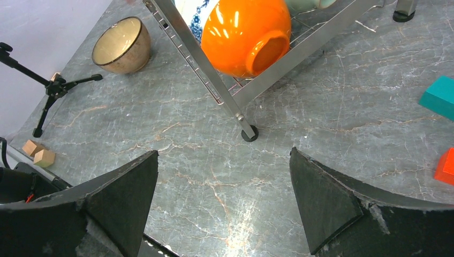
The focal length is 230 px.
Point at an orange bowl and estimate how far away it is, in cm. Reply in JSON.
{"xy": [248, 25], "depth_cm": 23.4}
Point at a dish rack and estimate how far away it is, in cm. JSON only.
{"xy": [188, 47], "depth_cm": 17.5}
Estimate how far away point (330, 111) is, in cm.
29.2
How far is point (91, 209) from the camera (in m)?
0.07
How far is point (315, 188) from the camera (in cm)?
10.6
